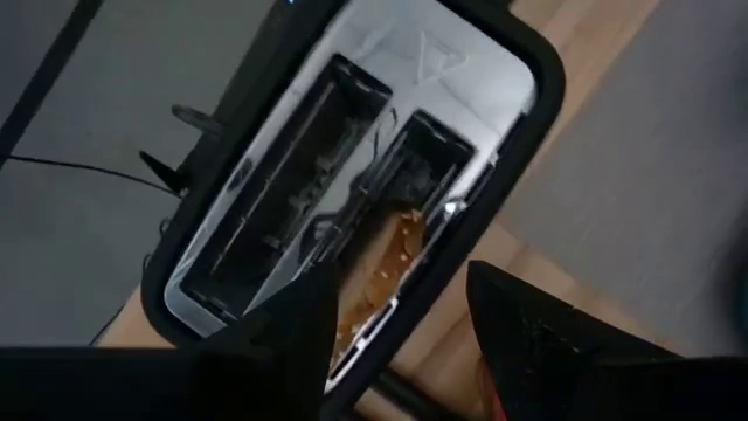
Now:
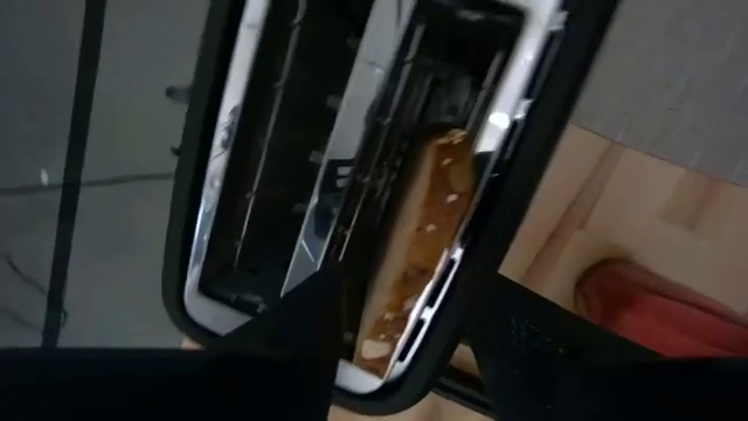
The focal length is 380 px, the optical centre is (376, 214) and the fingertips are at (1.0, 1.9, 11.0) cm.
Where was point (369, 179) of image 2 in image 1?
[341, 231]
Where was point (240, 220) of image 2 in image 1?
[228, 237]
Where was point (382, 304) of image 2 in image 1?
[338, 324]
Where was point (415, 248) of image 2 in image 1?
[370, 287]
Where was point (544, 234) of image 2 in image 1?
[447, 324]
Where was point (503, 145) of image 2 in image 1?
[443, 230]
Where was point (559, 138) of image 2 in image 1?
[481, 235]
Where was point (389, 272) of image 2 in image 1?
[342, 303]
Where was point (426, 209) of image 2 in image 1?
[383, 261]
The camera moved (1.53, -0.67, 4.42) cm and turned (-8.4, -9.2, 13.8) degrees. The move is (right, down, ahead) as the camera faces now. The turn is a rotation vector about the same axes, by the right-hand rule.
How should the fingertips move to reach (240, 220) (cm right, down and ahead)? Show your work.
In image 1: (228, 237)
Lens distortion: small
Without the rotation = (228, 237) rotated by (8.4, 9.2, -13.8) degrees = (297, 208)
Parallax in x = 297 - 240 = 57 px
Pixels from centre = 297 - 376 = -79 px
Depth = (focal length * move right - pixels from centre * move ahead) / parallax = (380 * 1.53 - (-79) * 4.42) / 57 = (581.4 - (-349.18)) / 57 = 930.58 / 57 = 16.3 cm
Right of the camera = (x - centre x) * depth / focal length = (240 - 376) * 16.3 / 380 = -5.8 cm
Down from the camera = (y - centre y) * depth / focal length = (220 - 214) * 16.3 / 380 = 0.3 cm
Offset = (right, down, depth) - fingertips = (-5.8, 0.3, 16.3) - (1.0, 1.9, 11.0) = (-6.8, -1.6, 5.3) cm
Between the fingers? no
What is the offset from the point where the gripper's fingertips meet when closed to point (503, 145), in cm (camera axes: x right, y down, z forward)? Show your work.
In image 1: (443, 230)
Lens distortion: small
Without the rotation = (443, 230) rotated by (8.4, 9.2, -13.8) degrees = (504, 149)
Parallax in y = 149 - 145 = 4 px, too small to triangulate
Depth ≈ 12.8 cm
Right of the camera = (x - centre x) * depth / focal length = (503 - 376) * 12.8 / 380 = 4.3 cm
Down from the camera = (y - centre y) * depth / focal length = (145 - 214) * 12.8 / 380 = -2.3 cm
Offset = (right, down, depth) - fingertips = (4.3, -2.3, 12.8) - (1.0, 1.9, 11.0) = (3.3, -4.2, 1.8) cm
Between the fingers? no
